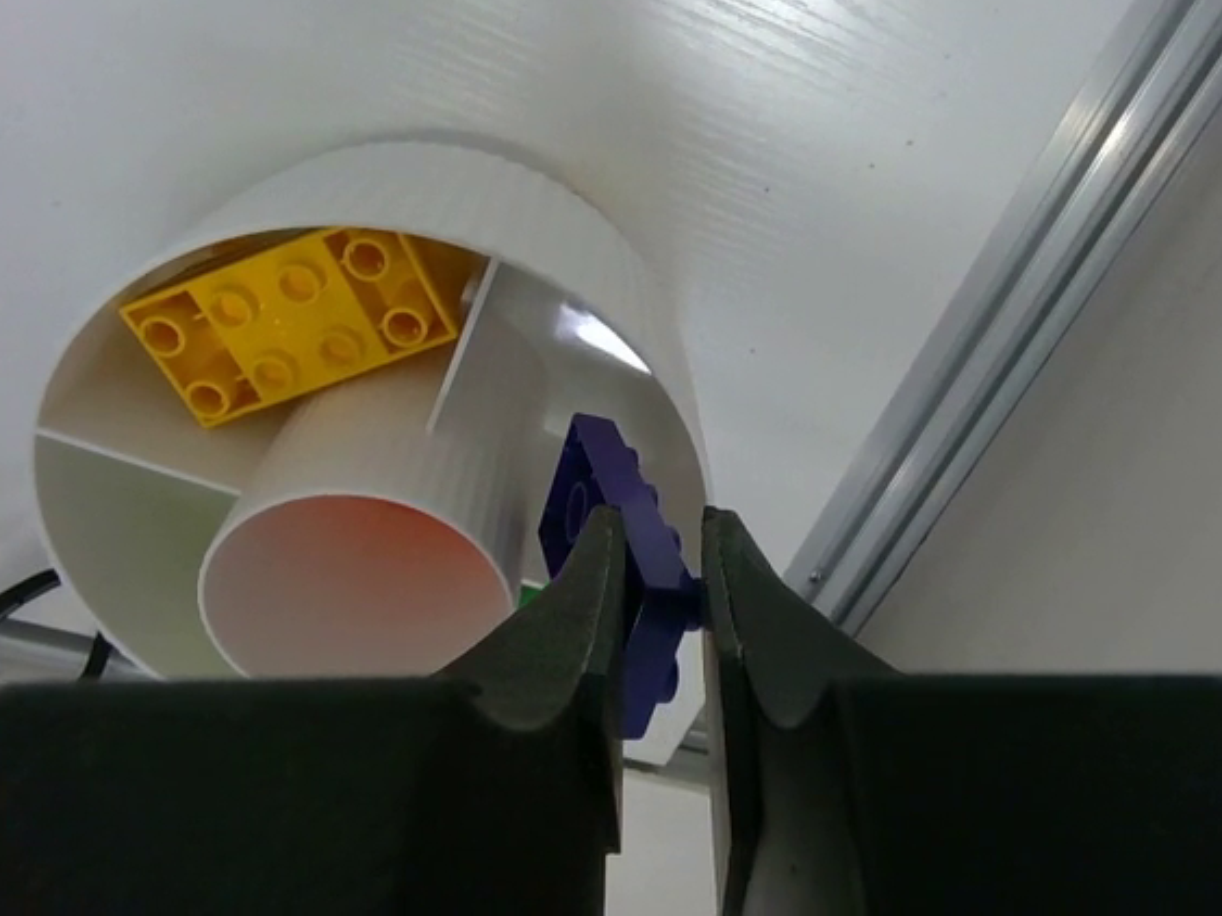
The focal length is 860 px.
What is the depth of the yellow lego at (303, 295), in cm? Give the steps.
Actual size ≈ 3.2 cm
Opposite edges: (284, 242), (335, 381)
Size in the image = sqrt((335 - 284)^2 + (381 - 242)^2) = 148 px
Depth = focal length * actual size / size in the image = 860 * 3.2 / 148 = 18.6 cm
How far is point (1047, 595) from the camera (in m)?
0.298
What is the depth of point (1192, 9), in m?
0.240
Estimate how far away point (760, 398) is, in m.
0.290
